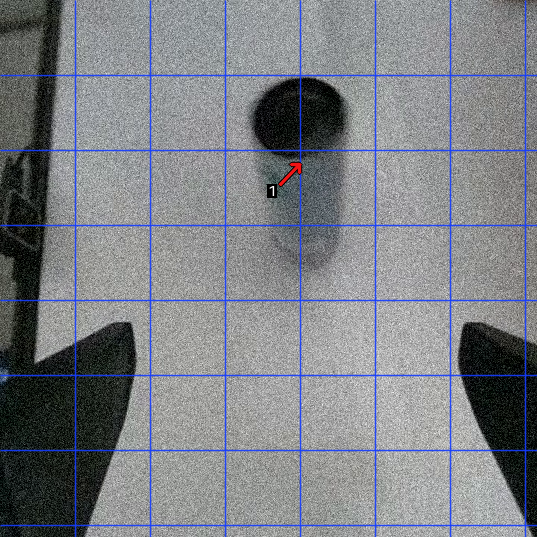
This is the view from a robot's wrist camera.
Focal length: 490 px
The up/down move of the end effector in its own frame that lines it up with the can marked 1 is 1.5 centimetres up.
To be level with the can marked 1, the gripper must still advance 17.8 centimetres.
